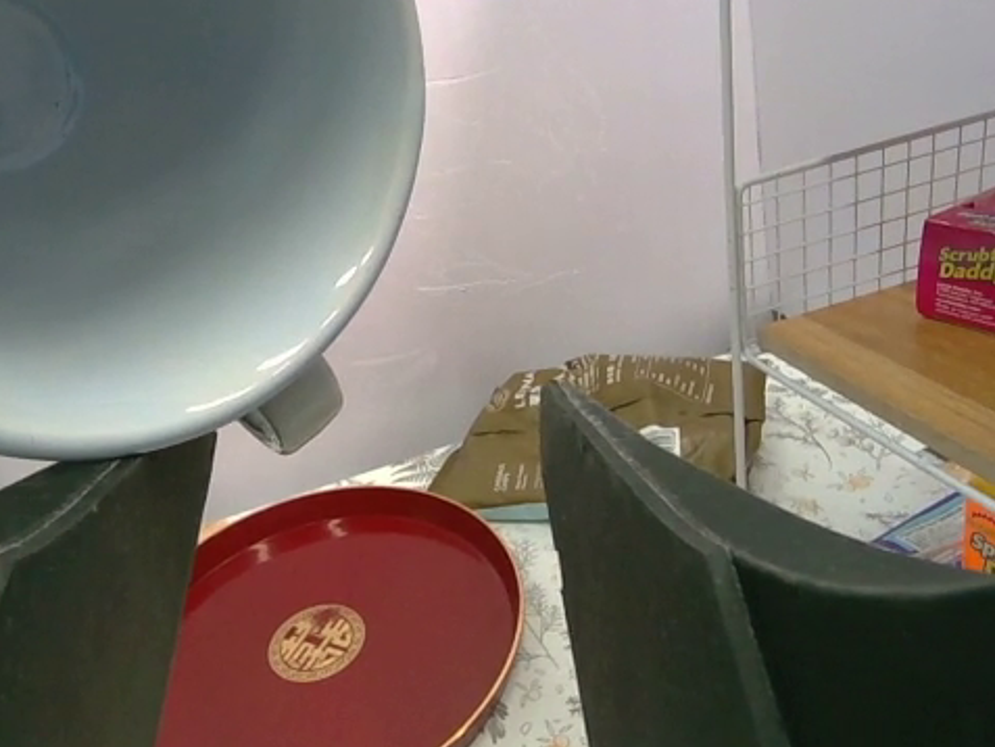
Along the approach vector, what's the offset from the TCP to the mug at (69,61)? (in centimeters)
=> 2.8
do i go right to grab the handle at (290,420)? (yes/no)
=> No
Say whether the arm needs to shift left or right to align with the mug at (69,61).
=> left
